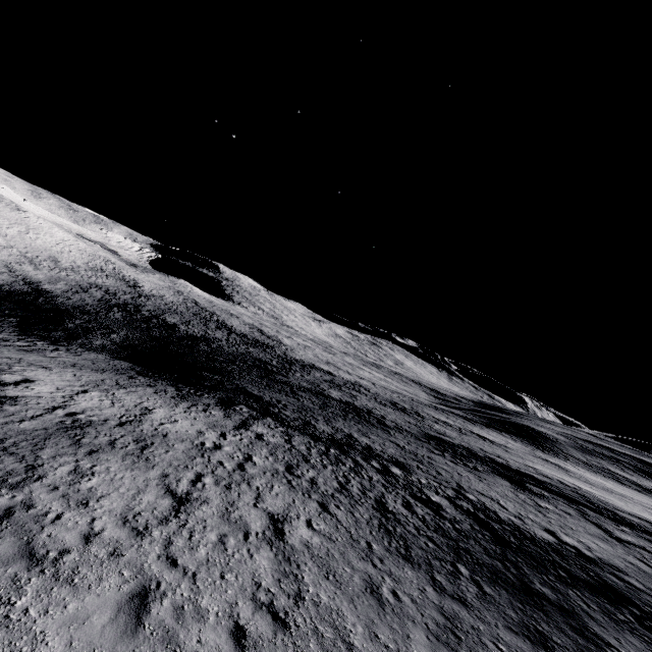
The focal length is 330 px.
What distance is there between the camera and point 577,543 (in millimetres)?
16422

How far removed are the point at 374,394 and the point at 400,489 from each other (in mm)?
42467

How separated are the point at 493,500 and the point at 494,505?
974mm

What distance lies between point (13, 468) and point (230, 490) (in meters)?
6.34

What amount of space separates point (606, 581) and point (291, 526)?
13.4 m

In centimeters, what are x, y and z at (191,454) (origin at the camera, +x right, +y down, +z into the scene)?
(-583, 556, 1407)

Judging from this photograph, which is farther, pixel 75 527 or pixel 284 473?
pixel 284 473

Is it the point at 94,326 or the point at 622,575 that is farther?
the point at 94,326

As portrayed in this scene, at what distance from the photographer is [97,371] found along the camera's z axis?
92.0 ft

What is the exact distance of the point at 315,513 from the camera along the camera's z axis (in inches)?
483

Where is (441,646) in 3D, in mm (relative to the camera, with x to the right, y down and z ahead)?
(2739, 7590, 7723)

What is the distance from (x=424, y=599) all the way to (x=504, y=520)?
1045 cm

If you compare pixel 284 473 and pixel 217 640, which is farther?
pixel 284 473

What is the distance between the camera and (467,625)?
8.70m

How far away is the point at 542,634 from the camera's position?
30.2ft

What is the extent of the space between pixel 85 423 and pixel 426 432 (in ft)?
112

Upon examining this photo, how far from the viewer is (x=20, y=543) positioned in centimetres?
673

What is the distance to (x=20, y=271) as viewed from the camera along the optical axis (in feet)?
214

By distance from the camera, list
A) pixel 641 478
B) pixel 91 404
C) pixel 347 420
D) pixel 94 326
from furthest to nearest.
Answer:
pixel 641 478
pixel 94 326
pixel 347 420
pixel 91 404

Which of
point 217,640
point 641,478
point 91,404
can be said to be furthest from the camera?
point 641,478

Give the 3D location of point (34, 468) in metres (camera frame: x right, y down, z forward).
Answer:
(-8.51, 4.14, 9.51)

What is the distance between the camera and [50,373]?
22328 millimetres

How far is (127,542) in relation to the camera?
7754mm
